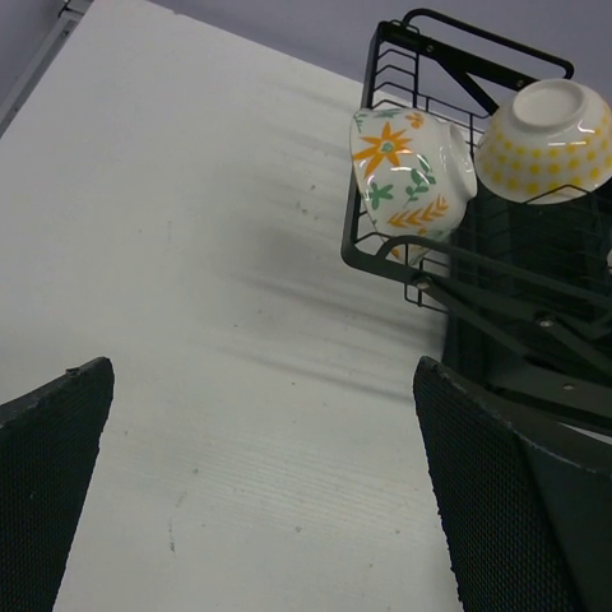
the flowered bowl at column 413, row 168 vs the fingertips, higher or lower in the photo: higher
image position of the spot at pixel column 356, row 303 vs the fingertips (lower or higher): higher
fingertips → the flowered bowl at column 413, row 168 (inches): 8.6
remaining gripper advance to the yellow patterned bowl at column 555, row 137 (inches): 11.1
